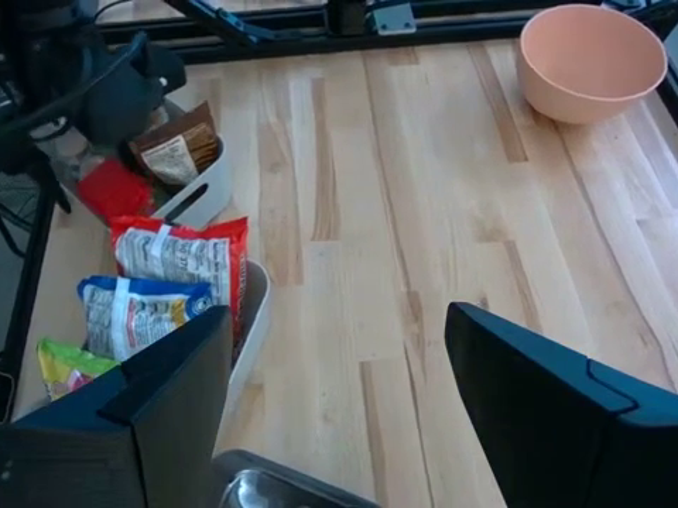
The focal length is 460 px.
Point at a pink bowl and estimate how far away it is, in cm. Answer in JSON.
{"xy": [592, 55], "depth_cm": 53.6}
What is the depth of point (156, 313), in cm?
35.2
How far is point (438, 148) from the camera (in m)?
0.531
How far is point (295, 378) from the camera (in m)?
0.419
